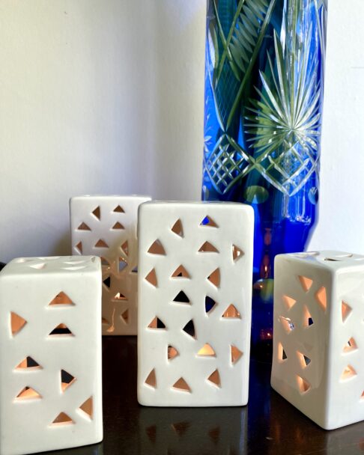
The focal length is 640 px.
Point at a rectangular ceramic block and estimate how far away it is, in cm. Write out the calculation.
Pixel: (195, 304)
Endpoints: (192, 405), (196, 203)
Size in the image = sqrt((196 - 192)**2 + (405 - 203)**2) = 202 px
True size ~ 12.8 cm
Distance from the camera = focal length * true size / size in the image = 640 * 12.8 / 202 = 40.6 cm
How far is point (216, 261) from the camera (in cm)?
40.3
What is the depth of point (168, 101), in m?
0.57
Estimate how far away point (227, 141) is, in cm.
46.8
